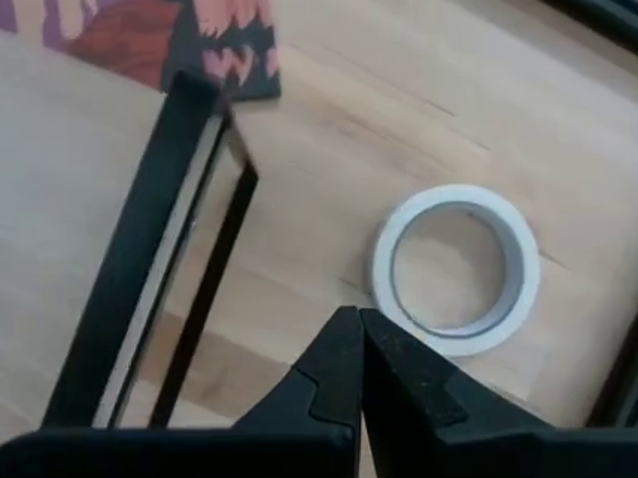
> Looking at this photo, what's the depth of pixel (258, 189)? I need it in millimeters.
292 mm
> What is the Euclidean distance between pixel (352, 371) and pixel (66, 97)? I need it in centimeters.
12.8 cm
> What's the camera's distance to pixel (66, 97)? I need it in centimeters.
14.6 cm
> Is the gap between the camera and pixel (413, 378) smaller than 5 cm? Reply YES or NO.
NO
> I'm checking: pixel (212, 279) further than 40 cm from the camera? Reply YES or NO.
NO
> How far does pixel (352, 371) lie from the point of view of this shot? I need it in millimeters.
72 mm
